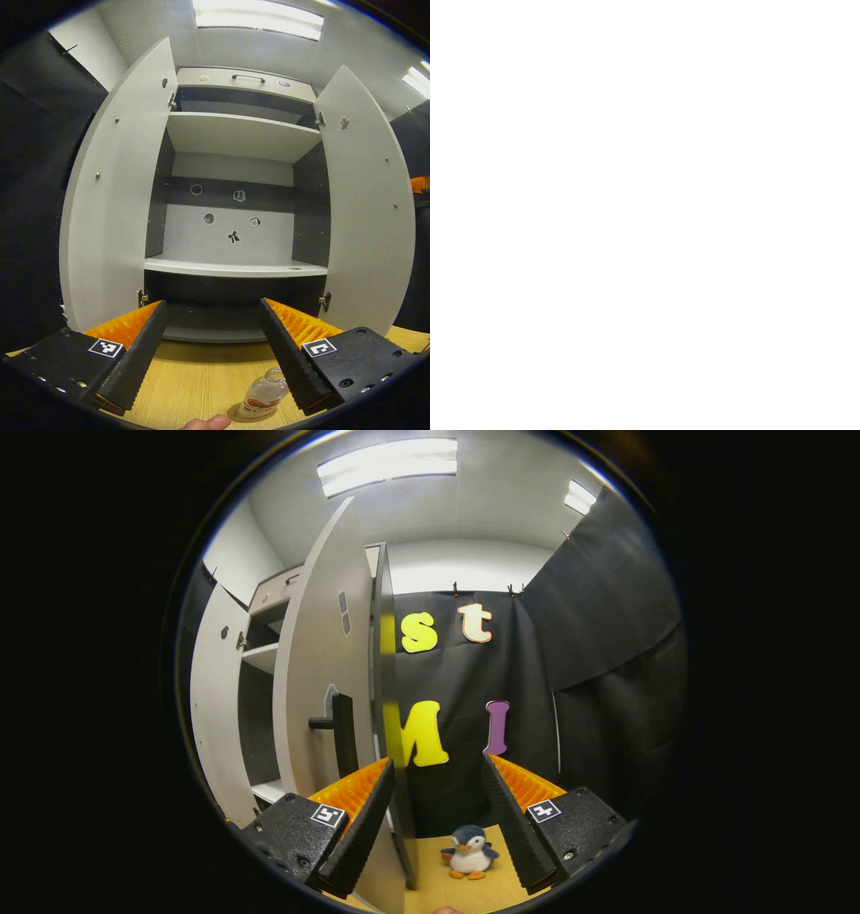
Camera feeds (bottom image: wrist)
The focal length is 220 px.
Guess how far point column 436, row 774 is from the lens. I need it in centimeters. 88.8 centimeters
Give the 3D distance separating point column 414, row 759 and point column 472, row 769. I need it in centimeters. 29.8 centimeters
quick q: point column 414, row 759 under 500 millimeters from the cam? nope
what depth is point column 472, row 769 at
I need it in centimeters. 92.9 centimeters
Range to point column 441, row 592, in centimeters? 126.9 centimeters
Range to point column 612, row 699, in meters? 0.698 meters
